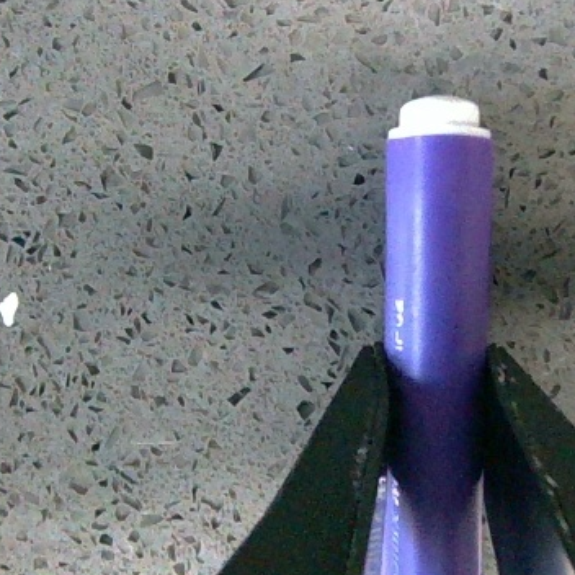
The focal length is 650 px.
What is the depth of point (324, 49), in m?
0.10
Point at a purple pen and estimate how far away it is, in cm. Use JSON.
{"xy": [438, 151], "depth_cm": 8.8}
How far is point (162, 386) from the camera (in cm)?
10.8
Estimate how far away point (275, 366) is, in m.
0.11
